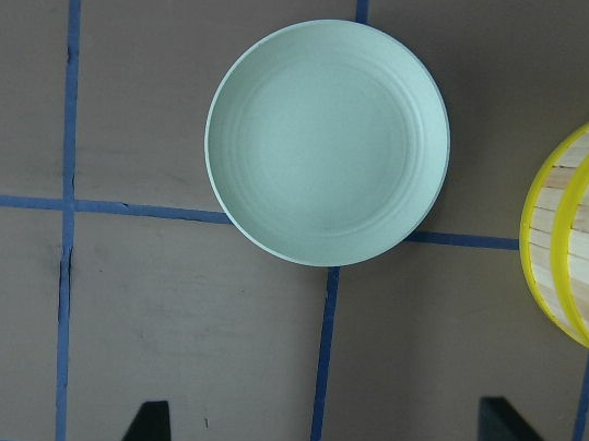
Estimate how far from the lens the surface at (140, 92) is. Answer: ~437 millimeters.
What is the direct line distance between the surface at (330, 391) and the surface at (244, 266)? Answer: ~142 millimeters.
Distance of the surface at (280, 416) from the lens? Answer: ~472 millimeters.
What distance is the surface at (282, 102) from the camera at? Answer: ~433 millimeters.
